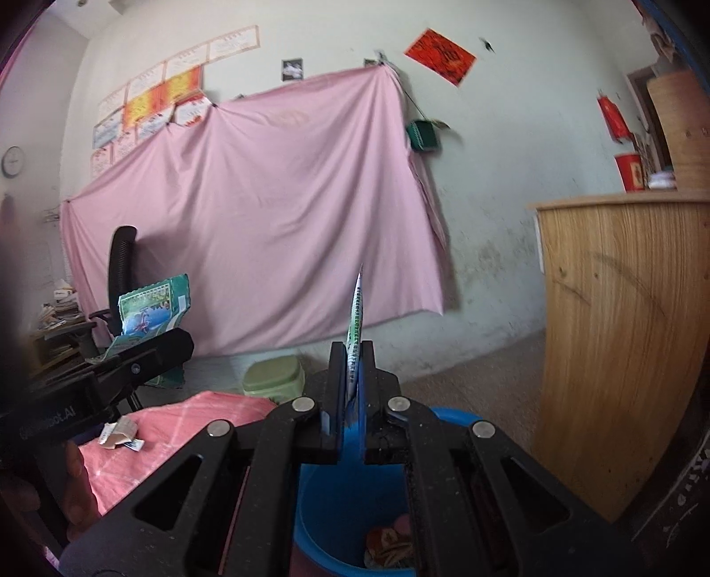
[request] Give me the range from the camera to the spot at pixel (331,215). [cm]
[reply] 105.4 cm
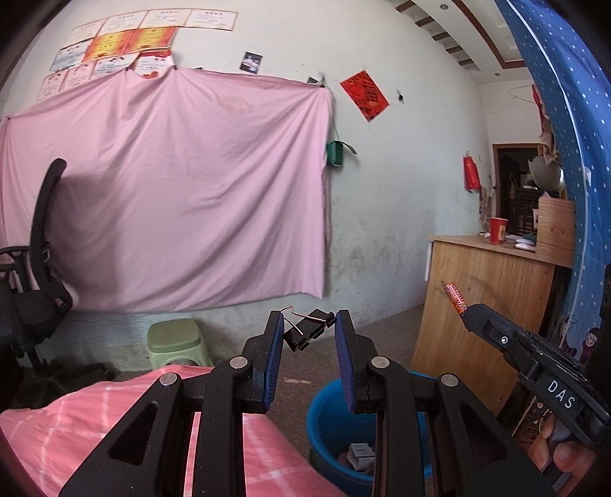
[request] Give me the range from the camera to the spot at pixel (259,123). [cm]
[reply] 96.4 cm
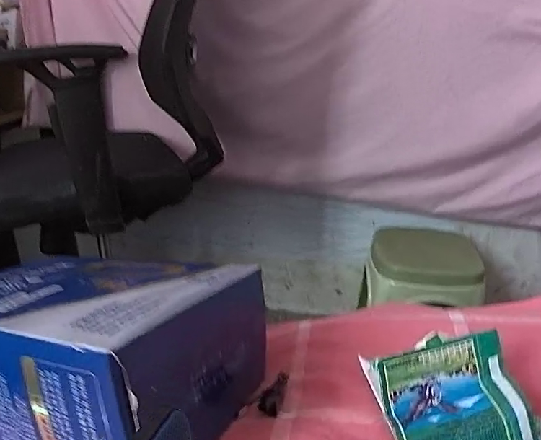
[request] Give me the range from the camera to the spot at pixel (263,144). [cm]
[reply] 98.6 cm
